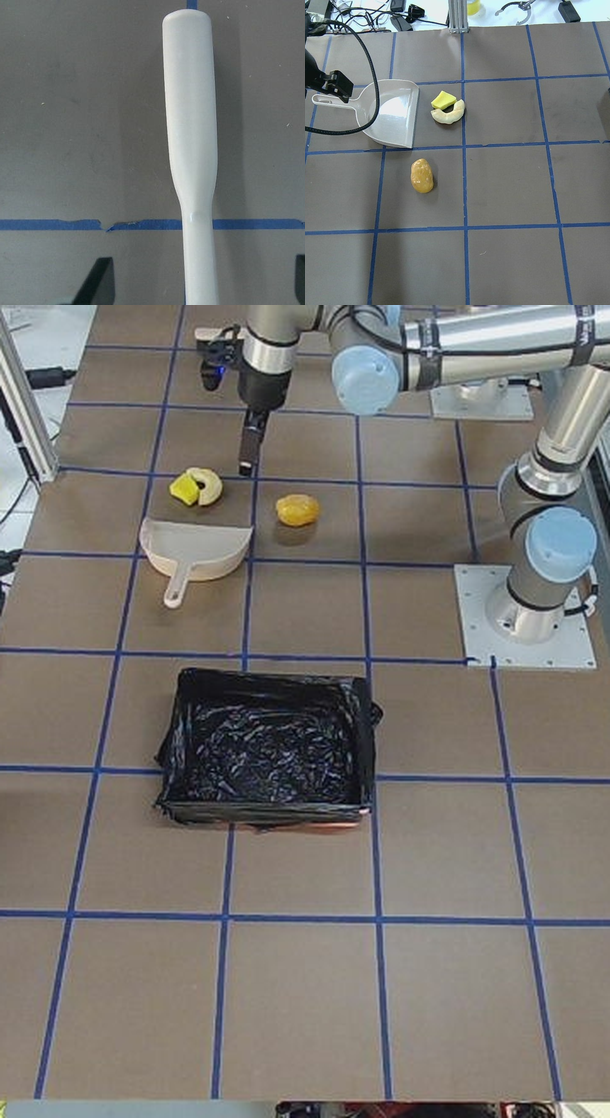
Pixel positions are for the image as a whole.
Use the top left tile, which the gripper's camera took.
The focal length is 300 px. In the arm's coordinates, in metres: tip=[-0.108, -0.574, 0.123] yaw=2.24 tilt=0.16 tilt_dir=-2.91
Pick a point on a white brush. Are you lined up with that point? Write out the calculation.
White brush: at (192, 128)
Going straight down, the gripper lands at: (191, 235)
Error right in the picture ≈ 0.002 m
Error up in the picture ≈ 0.081 m
Picture right, in the arm's axes = (cos(yaw), sin(yaw)) = (cos(2.24), sin(2.24)) = (-0.620, 0.784)
Picture up, in the arm's axes = (-sin(yaw), cos(yaw)) = (-0.784, -0.620)
Move = error right · picture right + error up · picture up = 0.002 · (-0.620, 0.784) + 0.081 · (-0.784, -0.620) = (-0.065, -0.049) m
Goal = tip + move = (-0.108, -0.574) + (-0.065, -0.049) = (-0.173, -0.623) m
Length of the move = √((-0.065)² + (-0.049)²) = 0.081 m
Lined up (within 0.02 m)? 0.081 ≥ 0.02, so no
